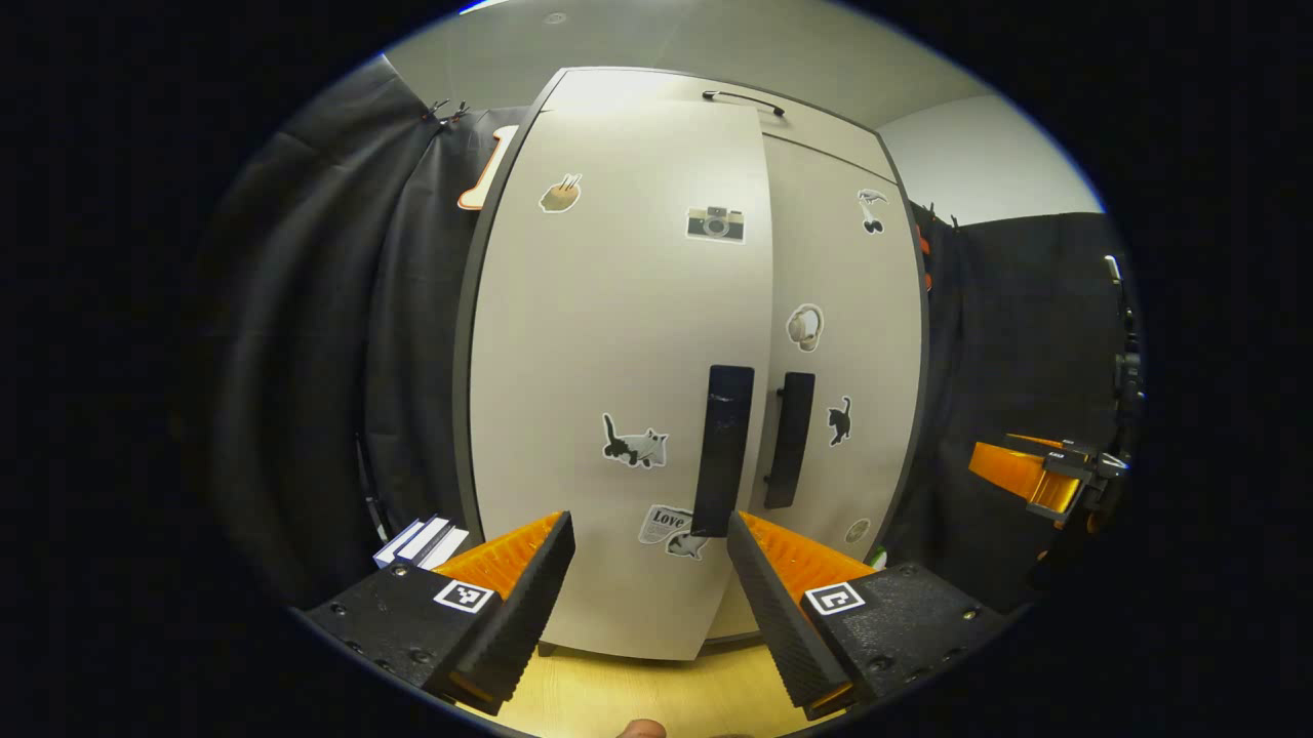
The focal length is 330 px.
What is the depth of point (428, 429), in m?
0.574
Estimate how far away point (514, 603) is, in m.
0.066
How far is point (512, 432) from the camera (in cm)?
21.0
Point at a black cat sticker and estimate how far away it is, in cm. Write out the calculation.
Position in the image: (631, 449)
Endpoints: (605, 435), (666, 455)
Size in the image = sqrt((666 - 605)^2 + (455 - 435)^2) = 64 px
Real size ≈ 4.2 cm
Depth = focal length * real size / size in the image = 330 * 4.2 / 64 = 21.7 cm
